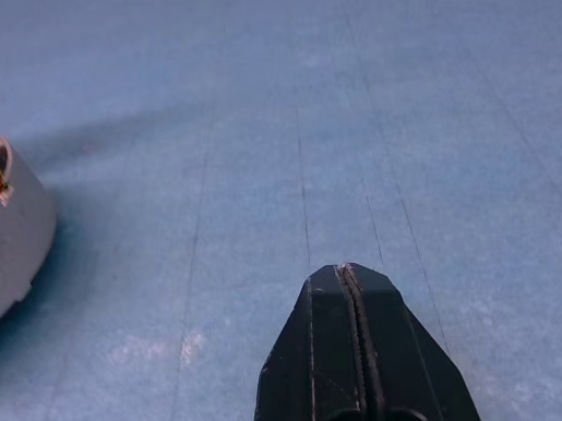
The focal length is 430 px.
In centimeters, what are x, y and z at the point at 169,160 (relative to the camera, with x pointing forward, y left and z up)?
(20.0, 5.1, 2.3)

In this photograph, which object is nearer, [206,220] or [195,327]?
[195,327]

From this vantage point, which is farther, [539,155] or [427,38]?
[427,38]

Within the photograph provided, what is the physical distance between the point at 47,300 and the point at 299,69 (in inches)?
6.47

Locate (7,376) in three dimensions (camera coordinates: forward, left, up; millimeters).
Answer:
(137, 88, -54)

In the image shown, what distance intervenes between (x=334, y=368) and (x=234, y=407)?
62mm

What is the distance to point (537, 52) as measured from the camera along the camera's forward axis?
0.206 meters

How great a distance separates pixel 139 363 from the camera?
0.130m

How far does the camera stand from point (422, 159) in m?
0.167

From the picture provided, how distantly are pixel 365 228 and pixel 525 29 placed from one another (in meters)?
0.159

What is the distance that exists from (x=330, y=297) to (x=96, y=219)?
13.6 cm

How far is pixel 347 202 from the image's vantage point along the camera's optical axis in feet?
0.519

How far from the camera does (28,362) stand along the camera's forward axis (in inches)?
5.43

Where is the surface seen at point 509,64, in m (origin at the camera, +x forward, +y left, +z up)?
(0.203, -0.108, 0.069)

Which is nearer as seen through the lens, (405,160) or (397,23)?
(405,160)

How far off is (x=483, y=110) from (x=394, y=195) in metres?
0.064

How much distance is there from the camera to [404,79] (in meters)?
0.210

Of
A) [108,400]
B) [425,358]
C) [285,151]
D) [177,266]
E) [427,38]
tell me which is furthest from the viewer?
[427,38]

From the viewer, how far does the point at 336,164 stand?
0.174m

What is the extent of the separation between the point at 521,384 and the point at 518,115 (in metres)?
0.117

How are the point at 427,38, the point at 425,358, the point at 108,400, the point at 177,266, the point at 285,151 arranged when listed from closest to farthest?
the point at 425,358 < the point at 108,400 < the point at 177,266 < the point at 285,151 < the point at 427,38

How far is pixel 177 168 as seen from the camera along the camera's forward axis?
0.194 metres

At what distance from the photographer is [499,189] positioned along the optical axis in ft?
0.489
